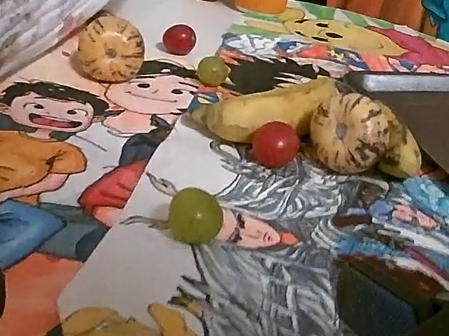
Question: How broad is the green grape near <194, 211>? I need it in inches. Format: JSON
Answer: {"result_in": 1.0}

